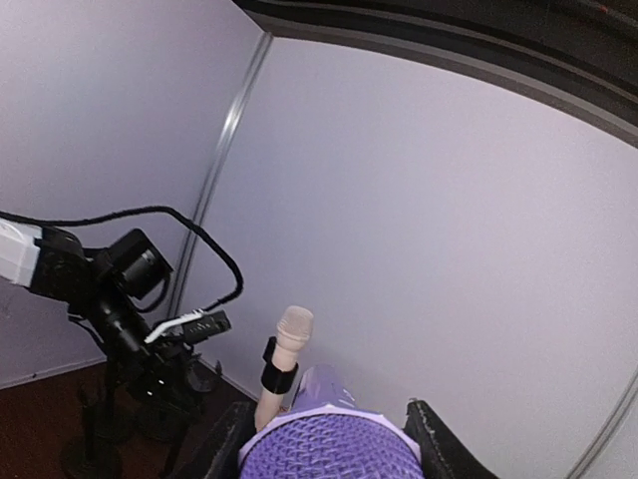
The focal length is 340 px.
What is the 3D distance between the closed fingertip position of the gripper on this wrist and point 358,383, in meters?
0.721

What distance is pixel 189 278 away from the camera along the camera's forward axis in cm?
93.1

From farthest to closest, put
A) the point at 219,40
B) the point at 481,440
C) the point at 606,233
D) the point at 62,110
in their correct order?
the point at 219,40 → the point at 481,440 → the point at 606,233 → the point at 62,110

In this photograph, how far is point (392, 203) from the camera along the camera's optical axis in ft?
2.383

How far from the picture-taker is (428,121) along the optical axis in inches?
27.37

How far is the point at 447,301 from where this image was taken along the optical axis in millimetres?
680

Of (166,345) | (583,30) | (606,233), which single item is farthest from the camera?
(583,30)

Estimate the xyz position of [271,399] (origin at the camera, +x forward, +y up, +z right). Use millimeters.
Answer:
(441, -231, -74)

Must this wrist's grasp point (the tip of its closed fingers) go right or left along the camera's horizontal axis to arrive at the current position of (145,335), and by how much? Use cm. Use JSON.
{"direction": "left", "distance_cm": 20.4}

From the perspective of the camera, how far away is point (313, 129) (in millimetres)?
796

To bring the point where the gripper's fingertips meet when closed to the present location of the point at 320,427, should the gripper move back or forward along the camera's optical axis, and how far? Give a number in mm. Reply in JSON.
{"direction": "back", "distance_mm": 22}

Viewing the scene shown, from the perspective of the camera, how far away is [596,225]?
21.88 inches

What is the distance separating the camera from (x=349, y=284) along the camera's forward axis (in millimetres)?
761

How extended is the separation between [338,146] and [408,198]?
0.204 metres

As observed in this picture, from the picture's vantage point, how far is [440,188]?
68.8 centimetres

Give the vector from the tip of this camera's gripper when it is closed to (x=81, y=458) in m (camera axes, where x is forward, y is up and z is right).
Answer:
(0.296, -0.325, -0.418)

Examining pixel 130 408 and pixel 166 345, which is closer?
pixel 166 345

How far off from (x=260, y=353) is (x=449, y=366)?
47.3cm

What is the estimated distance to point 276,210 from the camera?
830mm

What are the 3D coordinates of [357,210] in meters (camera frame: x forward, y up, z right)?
(0.755, 0.061, 0.075)

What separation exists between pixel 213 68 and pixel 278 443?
86.1 cm

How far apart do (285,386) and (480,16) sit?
2.115 metres

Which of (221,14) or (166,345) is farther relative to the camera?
(221,14)

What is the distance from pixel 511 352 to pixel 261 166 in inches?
29.33

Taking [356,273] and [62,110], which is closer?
[62,110]

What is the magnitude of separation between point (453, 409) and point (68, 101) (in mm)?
1010

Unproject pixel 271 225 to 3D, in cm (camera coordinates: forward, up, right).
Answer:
(83.5, 3.0, -13.0)
